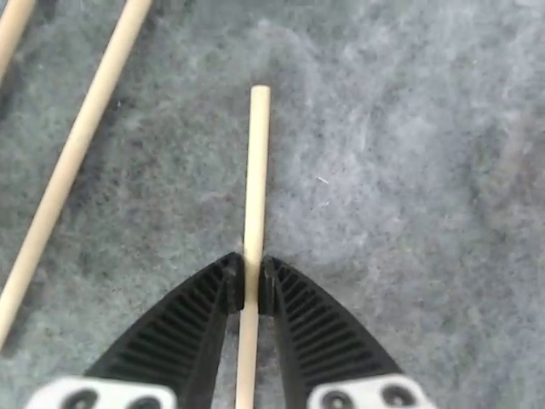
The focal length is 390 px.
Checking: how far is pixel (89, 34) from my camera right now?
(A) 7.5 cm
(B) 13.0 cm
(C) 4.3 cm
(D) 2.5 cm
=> (B) 13.0 cm
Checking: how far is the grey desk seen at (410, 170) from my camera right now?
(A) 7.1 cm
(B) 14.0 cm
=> (B) 14.0 cm
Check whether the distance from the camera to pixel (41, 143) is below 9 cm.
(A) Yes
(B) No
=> (B) No
